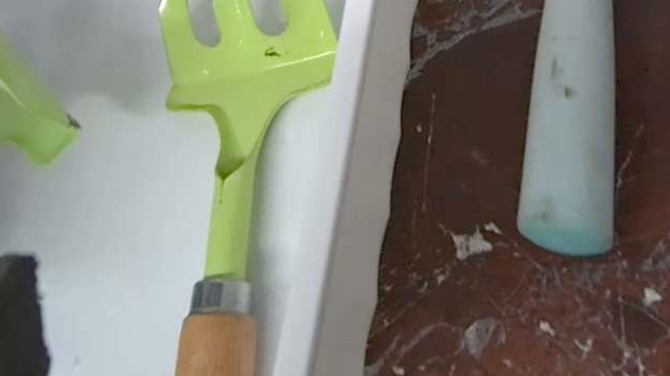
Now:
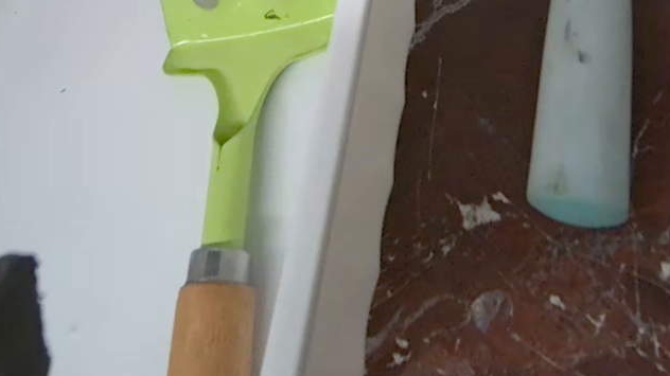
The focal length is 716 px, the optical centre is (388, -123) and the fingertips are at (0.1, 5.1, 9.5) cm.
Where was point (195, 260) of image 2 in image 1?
[198, 292]
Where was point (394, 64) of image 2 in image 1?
[391, 100]
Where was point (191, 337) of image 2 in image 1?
[194, 366]
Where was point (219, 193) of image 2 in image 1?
[221, 225]
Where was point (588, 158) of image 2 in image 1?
[575, 188]
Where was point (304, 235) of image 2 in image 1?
[307, 267]
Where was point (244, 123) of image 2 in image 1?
[245, 157]
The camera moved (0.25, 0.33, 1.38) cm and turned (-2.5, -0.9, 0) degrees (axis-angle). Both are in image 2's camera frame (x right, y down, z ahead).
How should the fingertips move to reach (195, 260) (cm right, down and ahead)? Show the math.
Same point in image 1: (198, 292)
Lens distortion: small
Corrected for the turn = (198, 292) rotated by (2.5, 0.9, 0) degrees = (214, 250)
Parallax in x = 214 - 195 = 19 px
Pixels from centre = 214 - 388 = -174 px
Depth = (focal length * move right - pixels from centre * move ahead) / parallax = (716 * 0.25 - (-174) * 1.38) / 19 = (179 - (-240.12)) / 19 = 419.12 / 19 = 22.1 cm
Right of the camera ~ -6.0 cm
Down from the camera ~ 11.0 cm
Offset = (right, down, depth) - fingertips = (-6.0, 11.0, 22.1) - (0.1, 5.1, 9.5) = (-6.1, 5.9, 12.6) cm
Between the fingers? no
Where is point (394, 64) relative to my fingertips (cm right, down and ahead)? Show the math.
Same point in image 1: (391, 100)
Lens distortion: small
Corrected for the turn = (391, 100) rotated by (2.5, 0.9, 0) degrees = (402, 66)
Parallax in x = 402 - 394 = 8 px, too small to triangulate
Depth by eye ~ 20.7 cm
Right of the camera ~ 0.2 cm
Down from the camera ~ 5.0 cm
Offset = (right, down, depth) - fingertips = (0.2, 5.0, 20.7) - (0.1, 5.1, 9.5) = (0.1, -0.1, 11.2) cm
Between the fingers? no
